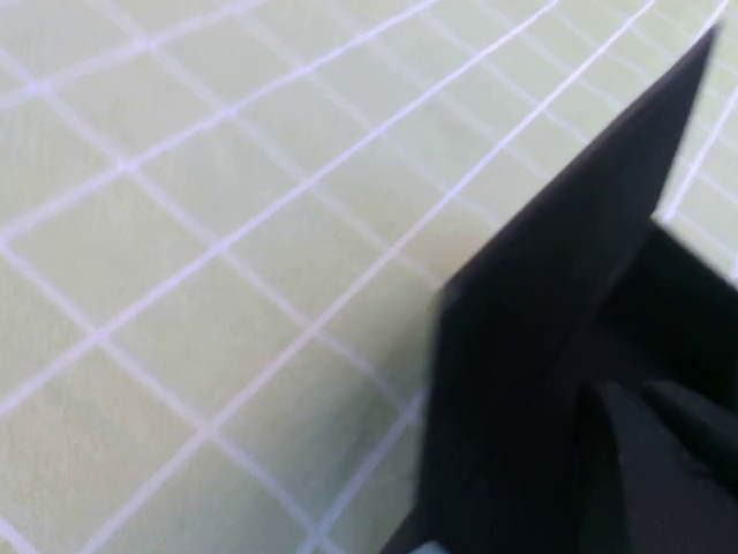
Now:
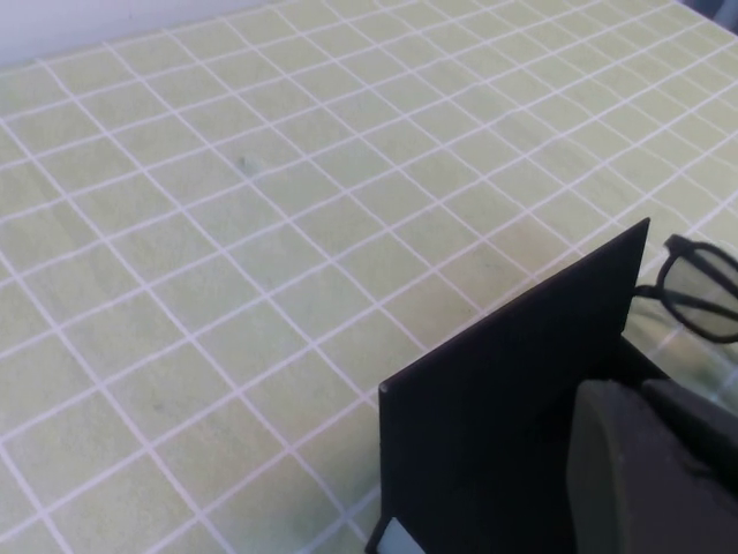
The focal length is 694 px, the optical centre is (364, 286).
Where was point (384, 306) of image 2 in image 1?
[316, 187]
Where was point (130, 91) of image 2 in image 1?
out of view
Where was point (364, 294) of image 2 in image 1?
[284, 170]
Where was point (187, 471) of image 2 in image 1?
[16, 493]
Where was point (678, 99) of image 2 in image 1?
out of view
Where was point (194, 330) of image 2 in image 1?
out of view
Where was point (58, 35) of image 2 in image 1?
out of view
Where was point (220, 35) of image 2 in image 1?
out of view
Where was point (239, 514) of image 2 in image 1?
out of view
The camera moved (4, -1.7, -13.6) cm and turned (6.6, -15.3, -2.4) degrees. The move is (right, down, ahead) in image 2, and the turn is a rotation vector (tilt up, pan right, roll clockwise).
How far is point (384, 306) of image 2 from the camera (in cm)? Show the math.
Match in image 1: (316, 187)
Lens distortion: small
Without the rotation = (316, 187) rotated by (-6.6, 15.3, 2.4) degrees = (506, 269)
Disparity in x = 506 - 384 = 122 px
Pixels from centre = 506 - 364 = 142 px
Depth = (focal length · move right - pixels from centre · move ahead) / disparity = (694 · 4 - 142 · (-13.6)) / 122 = (2776 - (-1931.2)) / 122 = 4707.2 / 122 = 38.6 cm
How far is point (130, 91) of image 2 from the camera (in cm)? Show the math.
Match in image 1: out of view, so can't triangulate
Depth ≈ 49.3 cm
